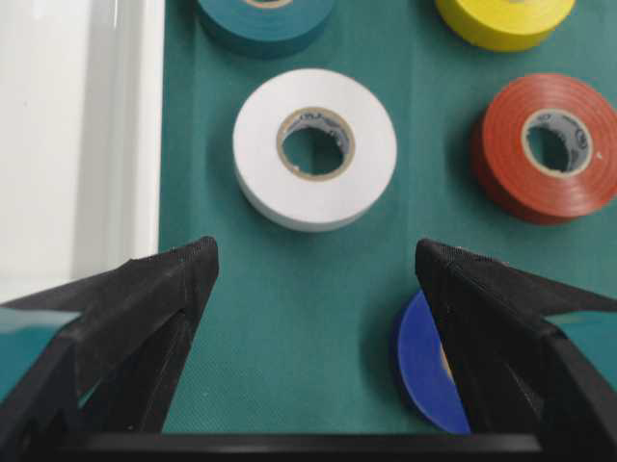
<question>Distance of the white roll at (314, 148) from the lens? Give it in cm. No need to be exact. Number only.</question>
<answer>30</answer>
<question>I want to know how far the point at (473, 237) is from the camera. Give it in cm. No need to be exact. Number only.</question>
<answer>30</answer>
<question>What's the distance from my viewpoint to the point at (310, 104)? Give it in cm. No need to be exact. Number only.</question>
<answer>29</answer>
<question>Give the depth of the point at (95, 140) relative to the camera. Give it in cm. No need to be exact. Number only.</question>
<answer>29</answer>
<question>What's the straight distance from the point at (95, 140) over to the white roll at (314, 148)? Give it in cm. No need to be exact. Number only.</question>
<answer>10</answer>
